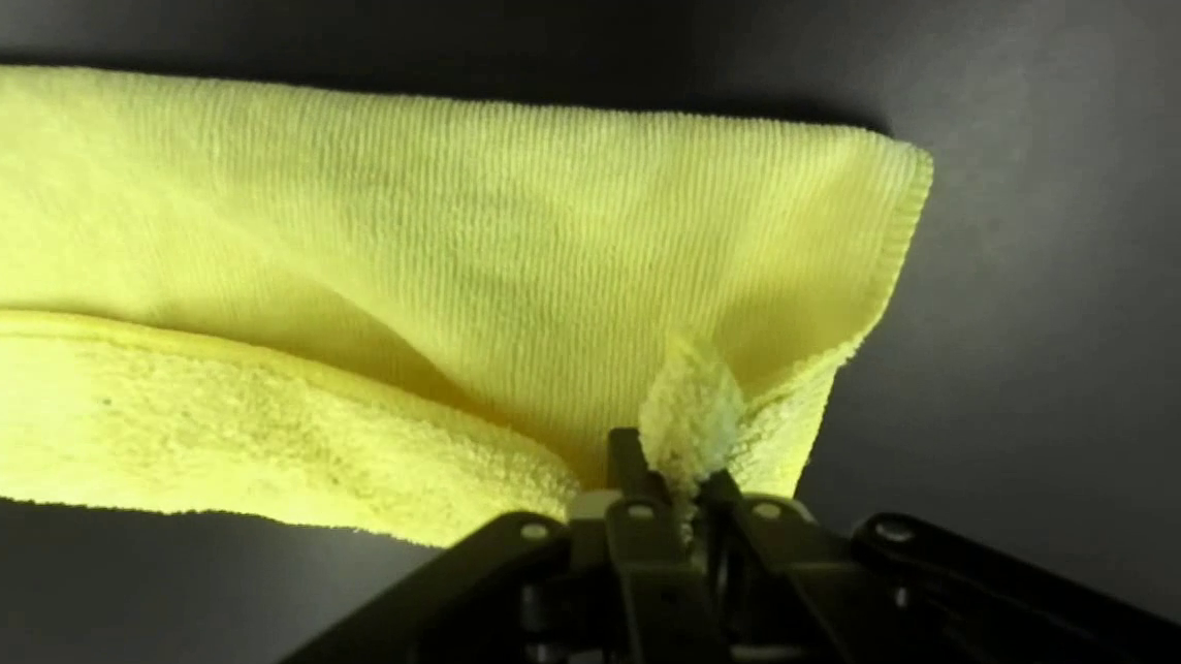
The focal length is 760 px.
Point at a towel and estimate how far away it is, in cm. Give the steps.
Position in the image: (301, 306)
Edges: (365, 529), (397, 96)
Apparent size = sqrt((397 - 365)**2 + (529 - 96)**2) = 434 px
Actual size ~ 11.2 cm
Depth = focal length * actual size / apparent size = 760 * 11.2 / 434 = 19.6 cm
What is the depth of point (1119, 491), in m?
0.223
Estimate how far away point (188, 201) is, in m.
0.177
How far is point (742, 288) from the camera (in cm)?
17.7
